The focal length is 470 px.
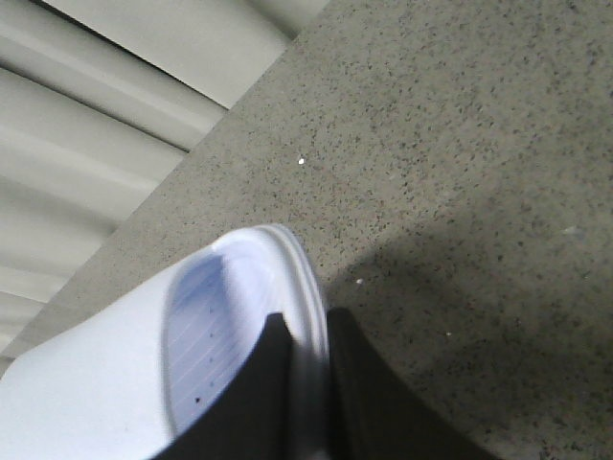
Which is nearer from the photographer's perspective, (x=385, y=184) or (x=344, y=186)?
(x=385, y=184)

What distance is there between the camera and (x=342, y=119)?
33.6 cm

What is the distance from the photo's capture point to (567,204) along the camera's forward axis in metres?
0.196

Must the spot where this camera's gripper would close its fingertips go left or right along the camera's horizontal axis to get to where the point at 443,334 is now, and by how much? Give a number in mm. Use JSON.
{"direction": "right", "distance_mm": 60}

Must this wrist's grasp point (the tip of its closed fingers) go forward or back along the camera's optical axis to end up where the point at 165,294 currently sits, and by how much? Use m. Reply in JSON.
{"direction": "forward", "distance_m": 0.031}

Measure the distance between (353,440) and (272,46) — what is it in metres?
0.422

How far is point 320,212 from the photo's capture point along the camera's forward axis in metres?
0.315

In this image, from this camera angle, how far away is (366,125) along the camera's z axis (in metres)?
0.313

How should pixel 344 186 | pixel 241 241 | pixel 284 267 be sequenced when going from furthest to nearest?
pixel 344 186 > pixel 241 241 > pixel 284 267

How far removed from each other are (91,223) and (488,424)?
0.557 m

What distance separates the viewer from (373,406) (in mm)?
72

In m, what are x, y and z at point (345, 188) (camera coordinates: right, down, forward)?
(0.023, -0.021, 0.304)

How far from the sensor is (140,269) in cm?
50.6

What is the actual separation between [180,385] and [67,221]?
51.8 centimetres

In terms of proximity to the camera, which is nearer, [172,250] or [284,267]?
[284,267]

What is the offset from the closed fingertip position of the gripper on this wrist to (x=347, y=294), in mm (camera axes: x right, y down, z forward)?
(21, 11, 151)

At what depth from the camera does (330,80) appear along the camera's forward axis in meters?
0.366

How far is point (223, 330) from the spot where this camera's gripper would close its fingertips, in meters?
0.054

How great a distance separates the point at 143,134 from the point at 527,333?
1.435ft

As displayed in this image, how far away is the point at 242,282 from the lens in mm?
157

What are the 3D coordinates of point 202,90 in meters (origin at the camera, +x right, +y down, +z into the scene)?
(-0.106, -0.128, 0.464)

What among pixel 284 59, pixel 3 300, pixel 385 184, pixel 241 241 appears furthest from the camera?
pixel 3 300

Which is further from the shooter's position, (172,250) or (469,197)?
(172,250)

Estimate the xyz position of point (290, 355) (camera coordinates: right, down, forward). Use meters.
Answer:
(-0.004, 0.026, 0.091)

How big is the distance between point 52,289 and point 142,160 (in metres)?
0.297

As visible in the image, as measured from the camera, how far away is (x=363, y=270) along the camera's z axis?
10.48 inches

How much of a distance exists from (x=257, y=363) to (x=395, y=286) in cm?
16.6
